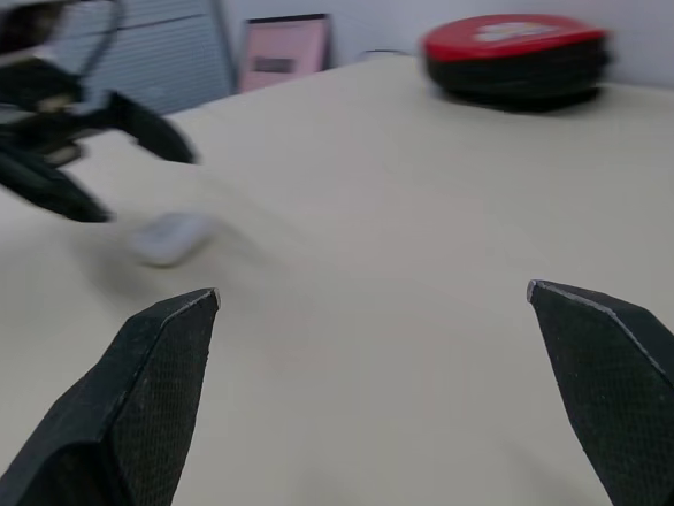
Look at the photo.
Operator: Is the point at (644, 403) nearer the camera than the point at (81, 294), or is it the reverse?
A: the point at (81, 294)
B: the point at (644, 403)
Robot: B
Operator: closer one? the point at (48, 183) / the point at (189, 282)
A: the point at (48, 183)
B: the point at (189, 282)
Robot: A
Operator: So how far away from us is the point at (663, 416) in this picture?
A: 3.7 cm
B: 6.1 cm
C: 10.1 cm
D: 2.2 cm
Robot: B
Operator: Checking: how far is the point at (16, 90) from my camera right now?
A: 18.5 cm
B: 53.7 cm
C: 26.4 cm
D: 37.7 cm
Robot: C
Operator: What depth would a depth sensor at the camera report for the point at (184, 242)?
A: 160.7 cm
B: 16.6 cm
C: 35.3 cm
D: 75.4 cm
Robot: C
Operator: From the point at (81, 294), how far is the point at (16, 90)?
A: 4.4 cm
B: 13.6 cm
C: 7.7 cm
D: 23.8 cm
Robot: B
